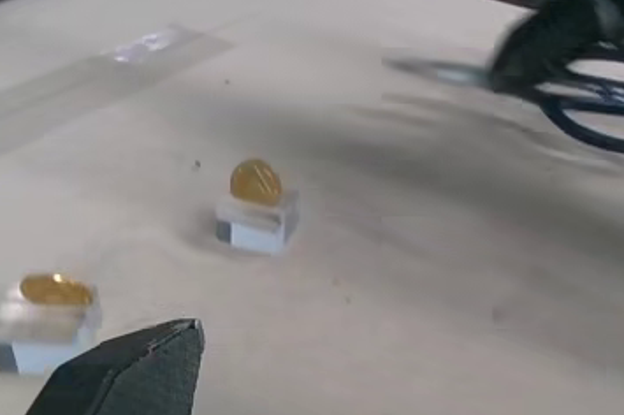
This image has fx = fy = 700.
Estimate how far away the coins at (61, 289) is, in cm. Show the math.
Physical size ≈ 2.4 cm
Endpoints: (19, 287), (91, 291)
Apparent size = √((91 - 19)² + (291 - 287)²) = 72 px
Depth = focal length · physical size / apparent size = 700 · 2.4 / 72 = 23.3 cm
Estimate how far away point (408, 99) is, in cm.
44.2
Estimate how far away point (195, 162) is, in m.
0.346
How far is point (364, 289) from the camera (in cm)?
28.8
